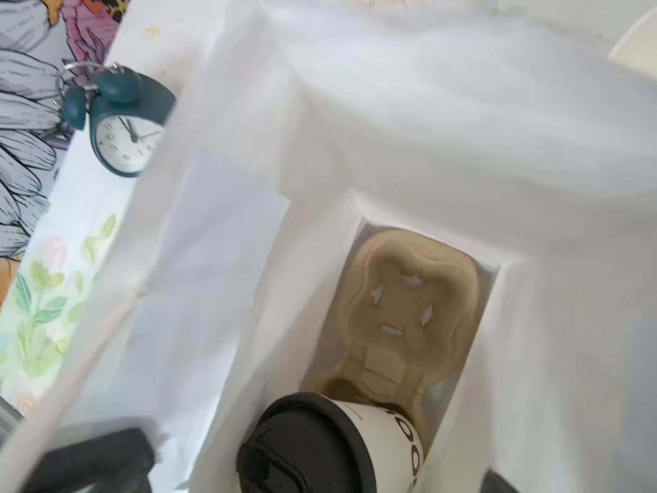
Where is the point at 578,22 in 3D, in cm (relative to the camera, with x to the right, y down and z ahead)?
(21.0, -17.4, 33.2)

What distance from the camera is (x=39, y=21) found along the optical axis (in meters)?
0.417

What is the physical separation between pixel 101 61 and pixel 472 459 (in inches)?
22.85

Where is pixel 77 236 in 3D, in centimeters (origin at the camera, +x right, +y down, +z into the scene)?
(-28.9, -0.9, 40.7)

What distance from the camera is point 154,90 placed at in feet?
1.161

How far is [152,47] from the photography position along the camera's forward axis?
1.401ft

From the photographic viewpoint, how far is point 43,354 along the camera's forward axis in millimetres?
395

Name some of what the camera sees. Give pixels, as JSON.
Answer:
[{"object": "cup", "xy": [390, 449]}]

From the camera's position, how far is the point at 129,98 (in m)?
0.328

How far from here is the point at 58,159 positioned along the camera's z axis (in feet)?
1.438

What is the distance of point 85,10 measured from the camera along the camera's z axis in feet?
1.479

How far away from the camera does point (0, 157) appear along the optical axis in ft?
1.362
